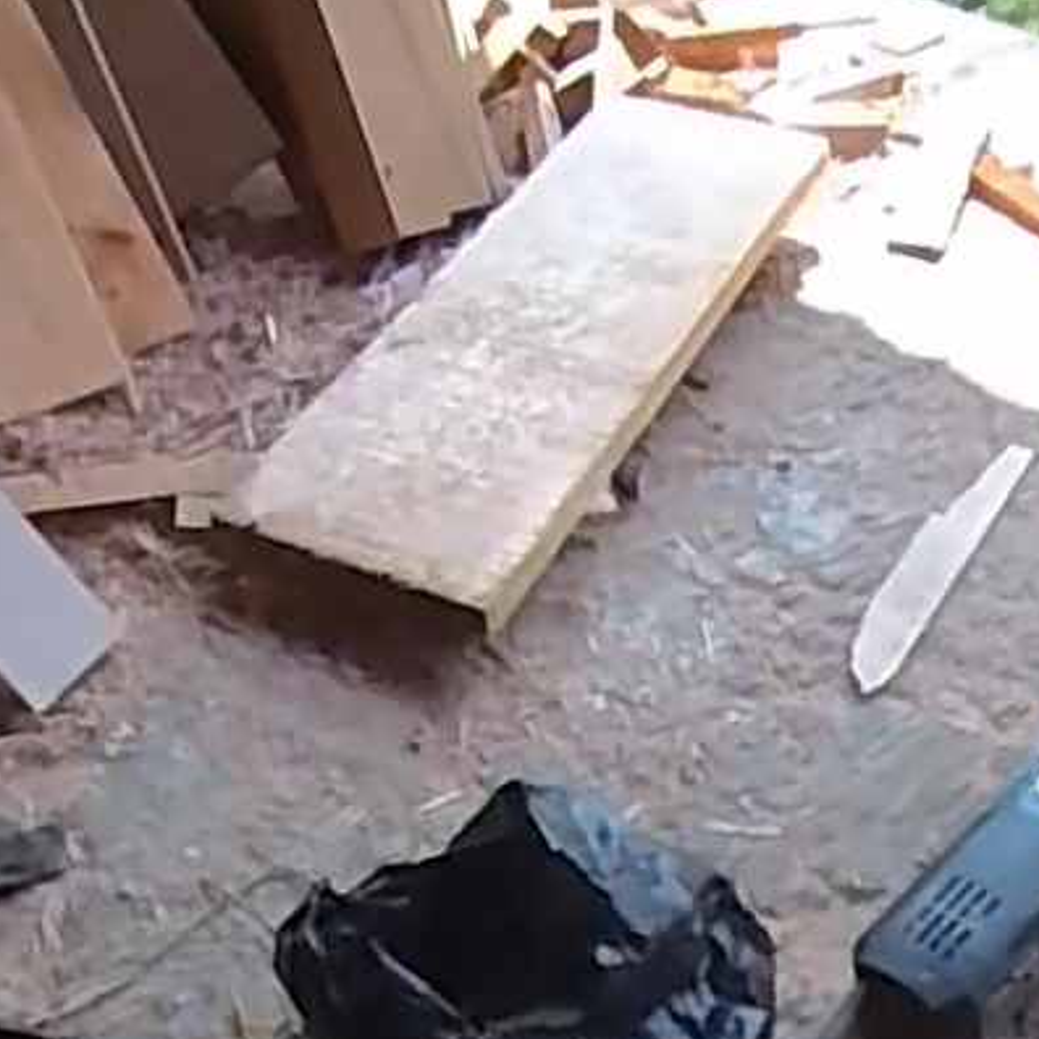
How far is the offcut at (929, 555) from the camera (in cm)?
93.9
